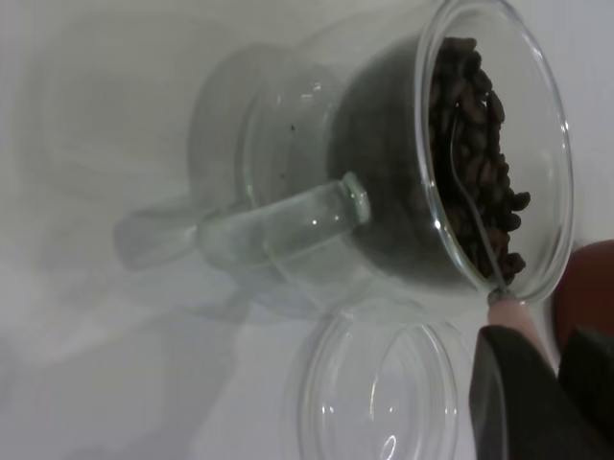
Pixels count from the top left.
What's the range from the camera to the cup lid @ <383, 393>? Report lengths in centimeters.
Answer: 23.8
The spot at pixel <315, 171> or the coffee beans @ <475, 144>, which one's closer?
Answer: coffee beans @ <475, 144>
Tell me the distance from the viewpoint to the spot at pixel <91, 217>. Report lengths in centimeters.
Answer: 16.4
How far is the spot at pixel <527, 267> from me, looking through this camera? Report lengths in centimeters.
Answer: 19.3
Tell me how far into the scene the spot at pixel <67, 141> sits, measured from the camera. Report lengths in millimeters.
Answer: 162
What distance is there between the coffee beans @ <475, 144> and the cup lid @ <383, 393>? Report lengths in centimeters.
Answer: 10.9
